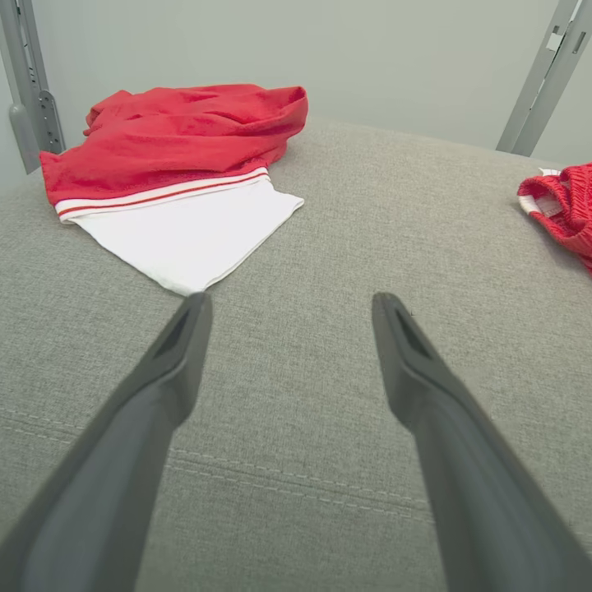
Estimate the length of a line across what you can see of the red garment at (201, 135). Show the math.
Actual span: about 22.5 cm
Opposite edges: (42, 165), (306, 116)
Apparent span = sqrt((306 - 42)^2 + (165 - 116)^2) = 269 px
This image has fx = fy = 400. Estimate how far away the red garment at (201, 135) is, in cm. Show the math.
Depth = focal length * actual span / apparent span = 400 * 22.5 / 269 = 33.5 cm
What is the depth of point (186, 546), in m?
0.208
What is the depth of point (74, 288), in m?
0.246
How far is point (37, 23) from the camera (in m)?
0.796
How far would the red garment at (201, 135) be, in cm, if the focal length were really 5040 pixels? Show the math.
Depth = focal length * actual span / apparent span = 5040 * 22.5 / 269 = 421.6 cm
